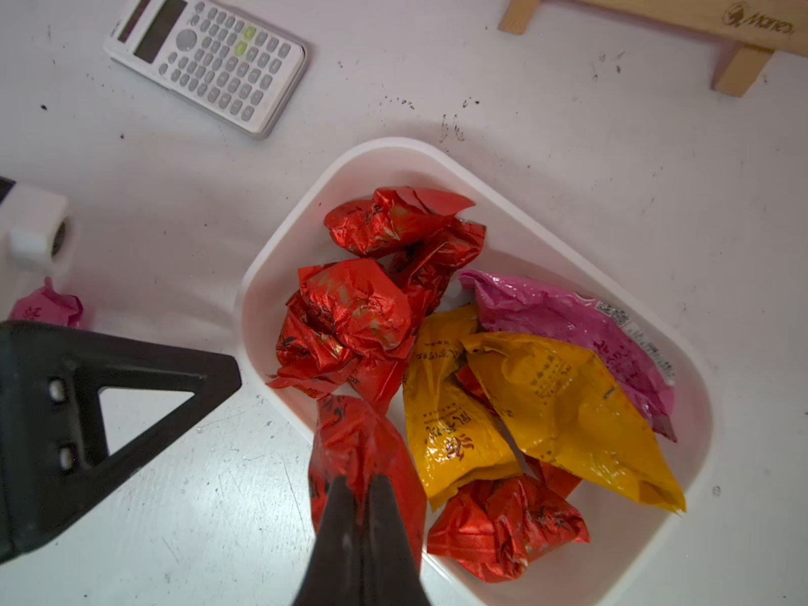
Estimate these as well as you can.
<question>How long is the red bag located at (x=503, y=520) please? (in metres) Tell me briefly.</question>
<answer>Maybe 0.068 meters.</answer>
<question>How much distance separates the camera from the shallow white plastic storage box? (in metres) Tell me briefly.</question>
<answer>Roughly 0.177 meters from the viewpoint.</answer>
